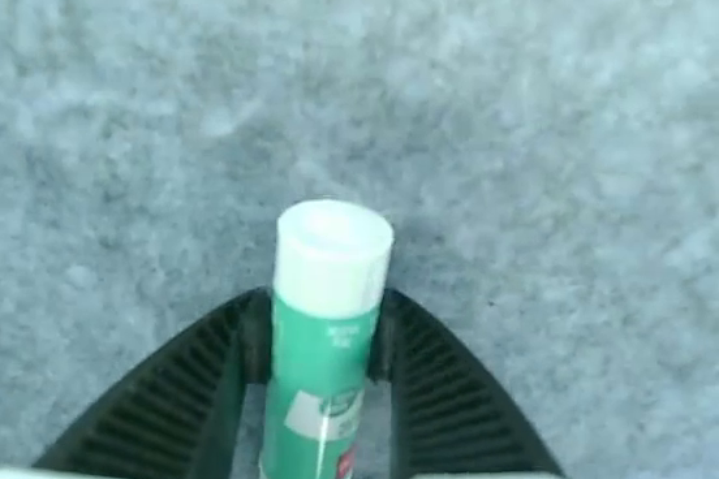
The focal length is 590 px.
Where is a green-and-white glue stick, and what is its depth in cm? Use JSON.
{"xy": [331, 262], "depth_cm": 9.4}
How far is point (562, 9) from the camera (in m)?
0.093
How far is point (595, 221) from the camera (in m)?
0.110
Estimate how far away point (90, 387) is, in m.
0.130
